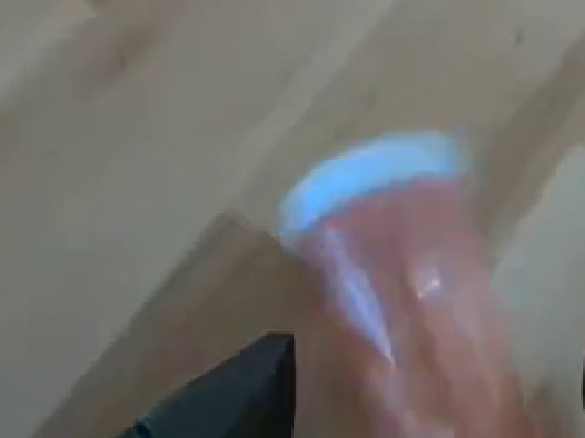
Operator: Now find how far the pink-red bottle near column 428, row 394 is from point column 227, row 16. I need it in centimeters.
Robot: 7.9 cm
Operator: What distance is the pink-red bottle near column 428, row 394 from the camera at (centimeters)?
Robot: 10.7 cm
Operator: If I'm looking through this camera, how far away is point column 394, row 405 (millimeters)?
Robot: 108 mm
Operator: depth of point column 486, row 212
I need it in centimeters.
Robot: 12.4 cm
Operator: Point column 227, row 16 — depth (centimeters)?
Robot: 13.9 cm
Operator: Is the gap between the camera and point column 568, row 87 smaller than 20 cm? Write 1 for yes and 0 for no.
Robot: 1
